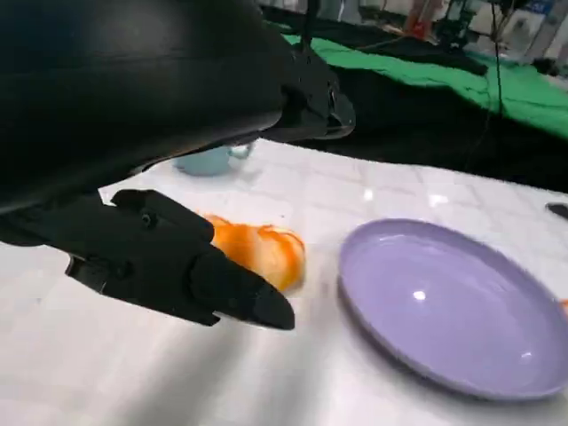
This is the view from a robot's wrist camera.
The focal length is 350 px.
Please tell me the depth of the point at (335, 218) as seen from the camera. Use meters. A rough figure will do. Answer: 0.41m
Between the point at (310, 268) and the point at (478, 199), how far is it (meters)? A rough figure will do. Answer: 0.35m
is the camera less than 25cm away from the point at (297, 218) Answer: No
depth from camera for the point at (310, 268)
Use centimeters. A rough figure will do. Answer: 33cm
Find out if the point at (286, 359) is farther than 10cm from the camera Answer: Yes
